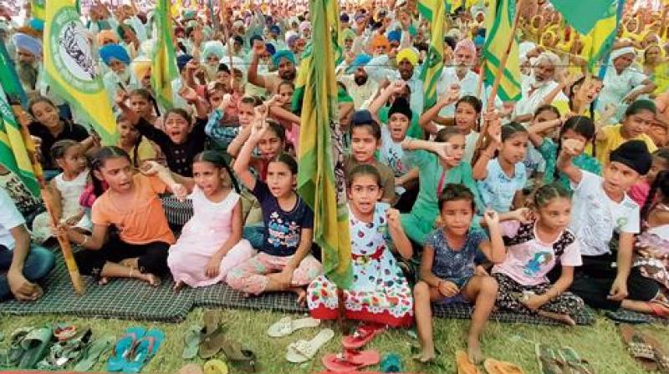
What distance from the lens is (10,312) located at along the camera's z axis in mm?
3061

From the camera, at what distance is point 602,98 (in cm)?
611

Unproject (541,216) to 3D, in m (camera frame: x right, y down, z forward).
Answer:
(1.32, 0.19, 2.89)

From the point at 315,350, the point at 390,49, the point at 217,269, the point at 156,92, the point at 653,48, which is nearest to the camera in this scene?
the point at 315,350

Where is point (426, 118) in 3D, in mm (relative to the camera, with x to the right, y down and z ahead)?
(845, -637, 4168)

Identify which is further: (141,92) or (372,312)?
(141,92)

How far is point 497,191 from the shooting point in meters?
3.48

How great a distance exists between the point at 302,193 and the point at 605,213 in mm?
2243

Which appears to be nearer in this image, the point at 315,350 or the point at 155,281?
the point at 315,350

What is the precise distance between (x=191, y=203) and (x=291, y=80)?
228cm

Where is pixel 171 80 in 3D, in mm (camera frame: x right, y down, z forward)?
(-1571, -1030, 4363)

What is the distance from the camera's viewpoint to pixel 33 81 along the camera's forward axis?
5664mm

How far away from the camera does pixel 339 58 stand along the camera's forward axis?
18.7ft

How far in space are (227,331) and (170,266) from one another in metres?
0.72

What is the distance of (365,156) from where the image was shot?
11.4 feet

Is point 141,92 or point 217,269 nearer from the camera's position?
point 217,269

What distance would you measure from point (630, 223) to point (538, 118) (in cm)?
128

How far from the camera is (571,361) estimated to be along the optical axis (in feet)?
8.68

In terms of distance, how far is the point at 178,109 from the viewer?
4.09m

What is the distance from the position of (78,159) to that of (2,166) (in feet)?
1.93

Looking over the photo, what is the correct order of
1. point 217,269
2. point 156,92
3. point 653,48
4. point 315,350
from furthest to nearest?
point 653,48
point 156,92
point 217,269
point 315,350

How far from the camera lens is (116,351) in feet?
8.88

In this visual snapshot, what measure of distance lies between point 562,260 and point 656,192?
41.6 inches
